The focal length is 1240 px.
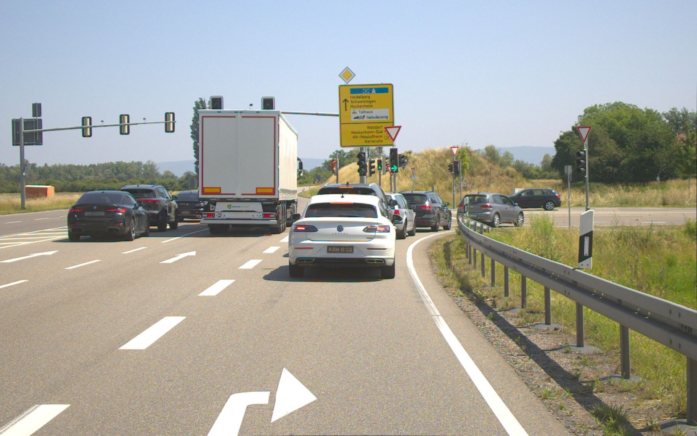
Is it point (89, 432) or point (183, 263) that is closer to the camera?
point (89, 432)

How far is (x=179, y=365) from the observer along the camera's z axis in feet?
35.0

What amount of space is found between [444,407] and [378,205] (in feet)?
40.1

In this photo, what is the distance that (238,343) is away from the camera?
12262 mm

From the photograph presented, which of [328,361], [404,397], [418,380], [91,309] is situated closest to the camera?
[404,397]

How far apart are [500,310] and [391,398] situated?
7256 mm

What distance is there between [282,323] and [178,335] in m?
1.61

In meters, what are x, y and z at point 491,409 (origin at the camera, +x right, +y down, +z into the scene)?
(1.01, 1.35, 8.66)

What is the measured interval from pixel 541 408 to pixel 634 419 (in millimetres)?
668

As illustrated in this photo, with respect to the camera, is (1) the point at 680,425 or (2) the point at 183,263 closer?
(1) the point at 680,425

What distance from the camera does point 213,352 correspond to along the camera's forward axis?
11570mm

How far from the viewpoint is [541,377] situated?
34.3 ft

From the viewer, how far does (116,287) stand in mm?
19011

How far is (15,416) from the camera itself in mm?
8327

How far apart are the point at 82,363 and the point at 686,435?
17.6 ft

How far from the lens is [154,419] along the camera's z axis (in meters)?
8.24

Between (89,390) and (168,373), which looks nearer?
(89,390)

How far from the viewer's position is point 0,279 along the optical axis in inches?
812

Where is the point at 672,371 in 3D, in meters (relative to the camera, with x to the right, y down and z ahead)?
(2.79, 1.34, 10.66)

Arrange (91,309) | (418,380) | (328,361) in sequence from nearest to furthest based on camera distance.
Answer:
(418,380) → (328,361) → (91,309)

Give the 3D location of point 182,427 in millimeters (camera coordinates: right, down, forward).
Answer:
(-1062, 1371, 8042)

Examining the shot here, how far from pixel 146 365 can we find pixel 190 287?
27.8 feet

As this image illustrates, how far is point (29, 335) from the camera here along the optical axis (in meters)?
12.9
